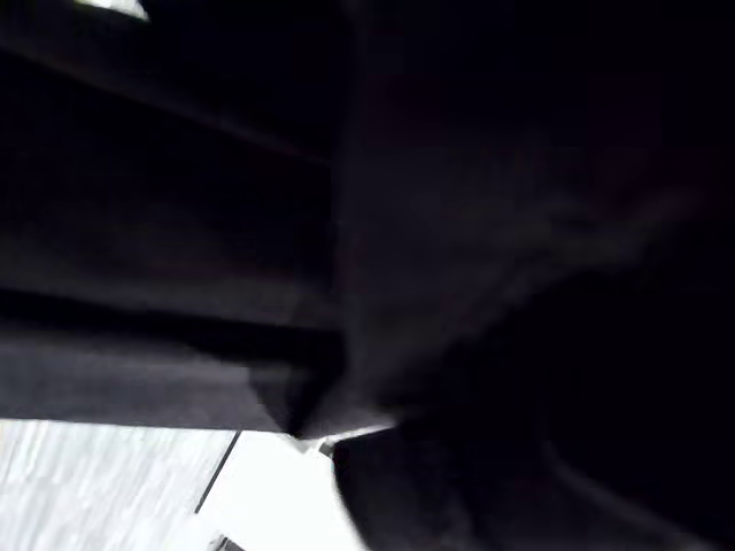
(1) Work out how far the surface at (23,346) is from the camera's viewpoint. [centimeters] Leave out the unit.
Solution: 7.3
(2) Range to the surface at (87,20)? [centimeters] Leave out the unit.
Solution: 6.8
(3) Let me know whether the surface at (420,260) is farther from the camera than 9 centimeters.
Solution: no
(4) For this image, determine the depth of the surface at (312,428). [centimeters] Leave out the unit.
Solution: 9.2
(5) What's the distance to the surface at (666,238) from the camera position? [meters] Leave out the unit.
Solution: 0.057
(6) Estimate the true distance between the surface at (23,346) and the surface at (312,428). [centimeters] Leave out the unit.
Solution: 6.6
